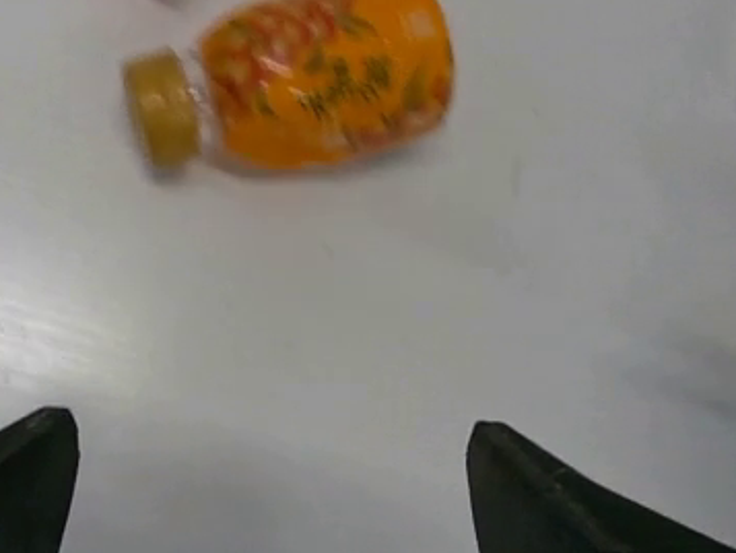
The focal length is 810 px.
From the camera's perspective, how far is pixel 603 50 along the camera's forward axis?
1.335ft

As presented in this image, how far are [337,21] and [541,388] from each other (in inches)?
7.16

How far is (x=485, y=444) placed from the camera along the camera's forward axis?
0.139m

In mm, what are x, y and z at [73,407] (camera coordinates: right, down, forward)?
(-110, 49, 292)

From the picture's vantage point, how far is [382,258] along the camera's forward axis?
34.8 cm

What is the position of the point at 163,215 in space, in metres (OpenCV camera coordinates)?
(-0.080, -0.024, 0.316)

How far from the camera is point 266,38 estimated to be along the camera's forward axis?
283 mm

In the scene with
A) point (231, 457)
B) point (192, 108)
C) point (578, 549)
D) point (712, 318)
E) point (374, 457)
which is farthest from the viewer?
point (712, 318)

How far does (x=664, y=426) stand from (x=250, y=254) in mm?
213

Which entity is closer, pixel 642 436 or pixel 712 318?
pixel 642 436

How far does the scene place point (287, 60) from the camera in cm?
28.3

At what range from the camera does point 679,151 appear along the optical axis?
41.5 cm

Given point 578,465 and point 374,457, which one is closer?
point 374,457

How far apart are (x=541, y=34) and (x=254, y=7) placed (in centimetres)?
15.9

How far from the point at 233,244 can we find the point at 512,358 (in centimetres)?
13.3

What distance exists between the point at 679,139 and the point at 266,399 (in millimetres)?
244

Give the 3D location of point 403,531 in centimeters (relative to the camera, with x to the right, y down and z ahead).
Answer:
(1.5, 10.6, 33.3)

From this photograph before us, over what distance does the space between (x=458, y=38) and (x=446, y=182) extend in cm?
6.8

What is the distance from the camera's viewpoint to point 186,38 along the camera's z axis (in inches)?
13.02

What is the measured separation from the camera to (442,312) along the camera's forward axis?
355 mm

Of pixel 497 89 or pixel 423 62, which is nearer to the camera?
pixel 423 62

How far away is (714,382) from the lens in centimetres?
40.3

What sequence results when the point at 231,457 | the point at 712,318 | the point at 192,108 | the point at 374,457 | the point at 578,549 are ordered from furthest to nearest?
the point at 712,318, the point at 374,457, the point at 231,457, the point at 192,108, the point at 578,549
